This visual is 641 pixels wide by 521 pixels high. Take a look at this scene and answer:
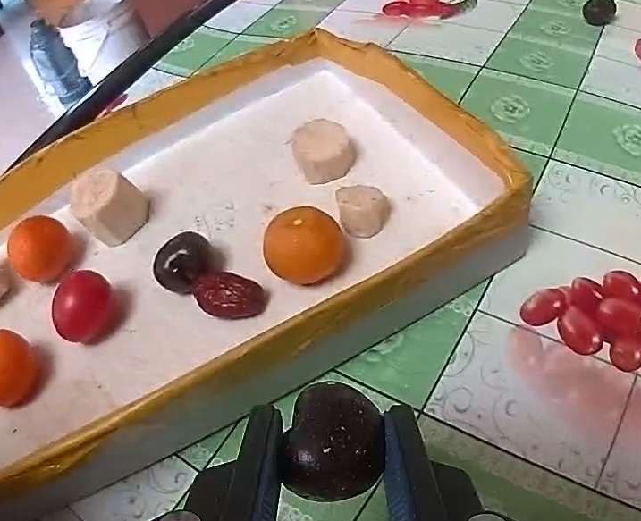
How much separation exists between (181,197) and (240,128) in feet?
0.185

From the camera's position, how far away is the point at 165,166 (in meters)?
0.302

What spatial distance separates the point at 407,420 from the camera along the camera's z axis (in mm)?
111

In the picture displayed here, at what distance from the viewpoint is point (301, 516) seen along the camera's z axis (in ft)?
0.556

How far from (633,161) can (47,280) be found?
297mm

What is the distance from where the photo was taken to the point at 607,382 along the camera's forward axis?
0.568ft

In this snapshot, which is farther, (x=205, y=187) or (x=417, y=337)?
(x=205, y=187)

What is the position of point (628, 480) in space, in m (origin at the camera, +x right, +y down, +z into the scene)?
(0.102, 0.072, 0.150)

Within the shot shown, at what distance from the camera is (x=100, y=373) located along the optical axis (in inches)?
8.78

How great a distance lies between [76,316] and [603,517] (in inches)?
8.56

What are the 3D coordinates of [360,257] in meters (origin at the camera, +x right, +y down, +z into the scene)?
(0.017, -0.001, 0.230)

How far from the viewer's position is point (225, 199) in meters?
0.273

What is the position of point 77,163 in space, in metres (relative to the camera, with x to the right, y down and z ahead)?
(-0.139, -0.056, 0.289)

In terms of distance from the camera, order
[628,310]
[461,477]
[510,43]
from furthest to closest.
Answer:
[510,43]
[628,310]
[461,477]

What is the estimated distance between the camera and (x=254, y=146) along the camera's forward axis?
0.965 feet

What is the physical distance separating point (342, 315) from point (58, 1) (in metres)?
2.295

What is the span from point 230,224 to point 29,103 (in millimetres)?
2414

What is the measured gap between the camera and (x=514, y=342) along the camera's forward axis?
192 mm

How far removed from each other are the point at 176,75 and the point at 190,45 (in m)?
0.038

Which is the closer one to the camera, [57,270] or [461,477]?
[461,477]

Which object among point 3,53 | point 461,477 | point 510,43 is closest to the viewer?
point 461,477

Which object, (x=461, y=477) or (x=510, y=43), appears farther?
(x=510, y=43)

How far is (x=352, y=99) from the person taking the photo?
0.970 ft
